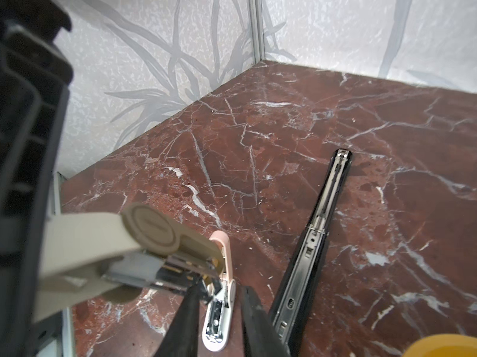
<question>From the fingertips, how would one move along the gripper's axes to arrive at the small pink stapler @ (219, 321)?
(A) right 0.4 centimetres, then up 13.8 centimetres, then forward 6.8 centimetres (B) right 0.4 centimetres, then down 13.8 centimetres, then forward 6.8 centimetres</question>
<answer>B</answer>
<question>How far should you strafe to line up with the black metal rail @ (323, 222)?
(A) right 13.0 centimetres (B) left 13.0 centimetres</question>
<answer>A</answer>
<question>How far does the hand have to reach forward to get level with the black metal rail @ (323, 222)?
(A) 53.3 centimetres (B) 13.3 centimetres (C) 33.6 centimetres (D) 21.2 centimetres</question>
<answer>B</answer>
